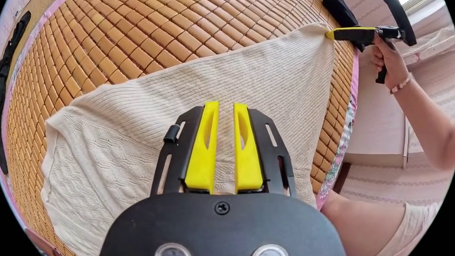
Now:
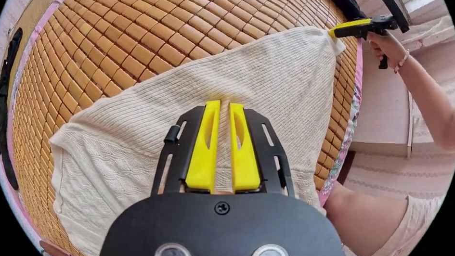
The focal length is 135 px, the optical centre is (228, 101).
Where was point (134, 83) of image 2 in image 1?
[140, 73]
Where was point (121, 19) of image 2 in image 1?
[133, 14]
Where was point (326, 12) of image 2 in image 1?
[325, 25]
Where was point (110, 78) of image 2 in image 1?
[116, 67]
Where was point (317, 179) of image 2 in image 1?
[313, 182]
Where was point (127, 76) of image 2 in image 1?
[134, 66]
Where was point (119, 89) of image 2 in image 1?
[124, 77]
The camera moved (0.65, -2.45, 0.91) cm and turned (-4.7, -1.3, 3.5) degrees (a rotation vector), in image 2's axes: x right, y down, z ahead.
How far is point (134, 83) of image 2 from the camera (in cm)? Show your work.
Same point in image 1: (140, 73)
Lens distortion: too large to triangulate
Estimated depth ≈ 17.5 cm
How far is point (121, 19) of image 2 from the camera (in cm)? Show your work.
Same point in image 1: (133, 14)
Lens distortion: too large to triangulate
Estimated depth ≈ 18.7 cm
